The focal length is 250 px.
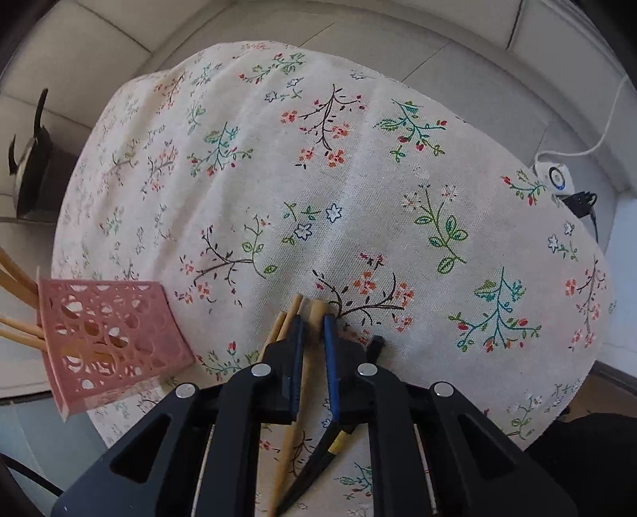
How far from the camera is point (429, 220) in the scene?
4.36 inches

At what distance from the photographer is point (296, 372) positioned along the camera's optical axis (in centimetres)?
8.1

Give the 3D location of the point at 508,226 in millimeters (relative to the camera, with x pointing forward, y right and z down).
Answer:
(97, 101, -19)

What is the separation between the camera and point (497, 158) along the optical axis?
0.10 meters

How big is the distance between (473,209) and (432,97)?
1.353ft

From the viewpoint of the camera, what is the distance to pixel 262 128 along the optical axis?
5.52 inches

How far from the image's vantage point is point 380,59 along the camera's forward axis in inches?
15.16

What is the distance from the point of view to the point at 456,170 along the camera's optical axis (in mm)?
106

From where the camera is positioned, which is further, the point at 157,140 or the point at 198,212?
the point at 157,140

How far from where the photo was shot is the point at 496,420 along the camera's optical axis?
0.294ft

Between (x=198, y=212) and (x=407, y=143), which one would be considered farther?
(x=198, y=212)

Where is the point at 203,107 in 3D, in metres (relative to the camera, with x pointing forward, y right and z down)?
(0.158, -0.092, -0.129)

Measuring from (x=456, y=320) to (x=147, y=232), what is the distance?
225mm

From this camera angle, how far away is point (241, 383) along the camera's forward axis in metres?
0.07

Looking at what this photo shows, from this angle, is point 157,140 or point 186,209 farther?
point 157,140

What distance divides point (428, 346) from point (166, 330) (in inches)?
6.35

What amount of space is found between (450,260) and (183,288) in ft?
0.54

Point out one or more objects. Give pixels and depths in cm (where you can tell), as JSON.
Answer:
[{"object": "basket", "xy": [112, 338], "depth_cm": 9.8}, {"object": "power strip", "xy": [555, 177]}, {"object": "wooden chopstick", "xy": [317, 312], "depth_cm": 12.3}, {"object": "floral tablecloth", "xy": [319, 179], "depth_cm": 12.7}]
